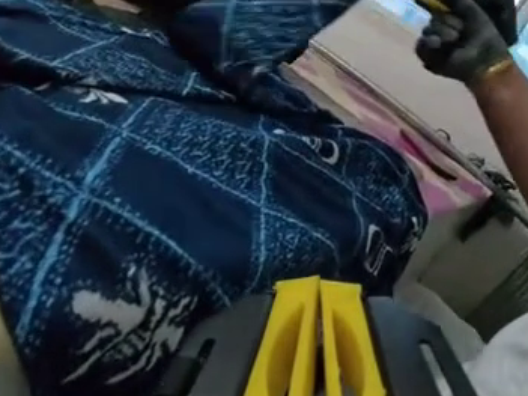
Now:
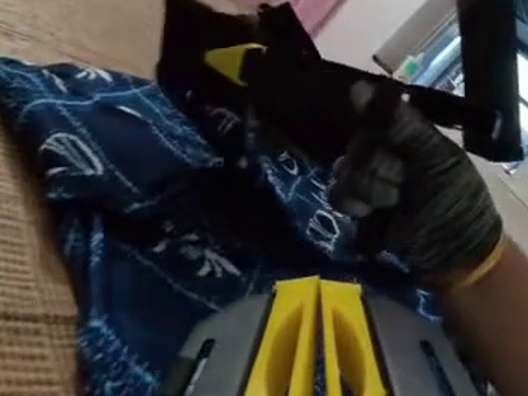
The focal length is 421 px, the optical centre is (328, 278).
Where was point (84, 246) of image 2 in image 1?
out of view
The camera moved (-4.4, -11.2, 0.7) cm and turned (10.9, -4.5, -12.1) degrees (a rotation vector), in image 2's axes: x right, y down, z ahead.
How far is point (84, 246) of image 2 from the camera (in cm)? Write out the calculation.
In image 1: out of view, so can't triangulate
Estimated depth ~ 23.5 cm
